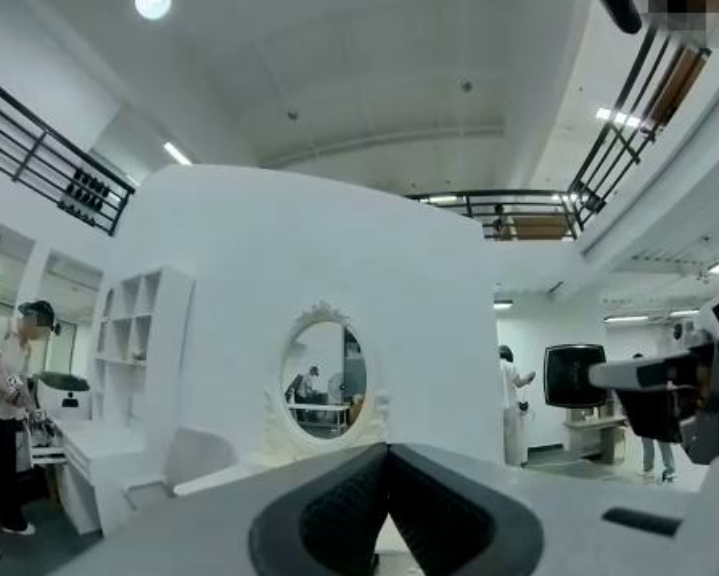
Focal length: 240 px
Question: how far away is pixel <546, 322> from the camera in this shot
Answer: 326.1 centimeters or so.

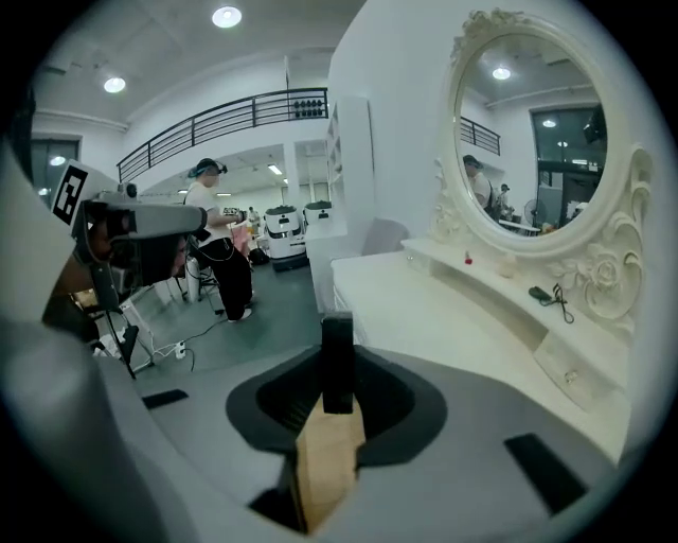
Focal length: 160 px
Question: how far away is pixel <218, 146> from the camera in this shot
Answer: 236.9 centimeters or so.

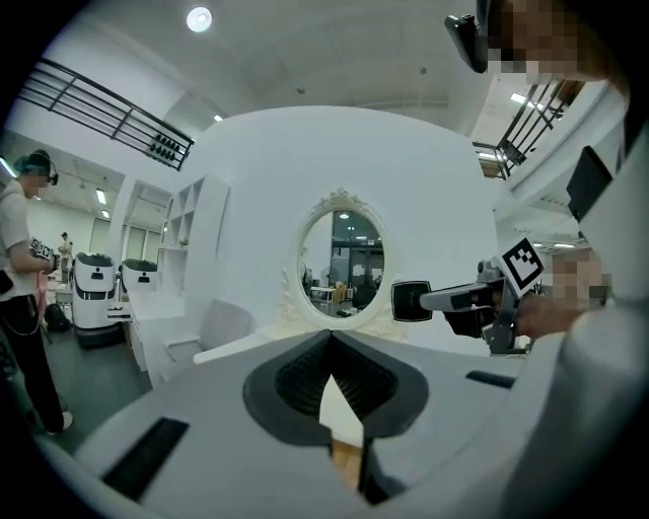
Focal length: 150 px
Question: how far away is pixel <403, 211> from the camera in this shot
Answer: 69.8 centimeters or so.

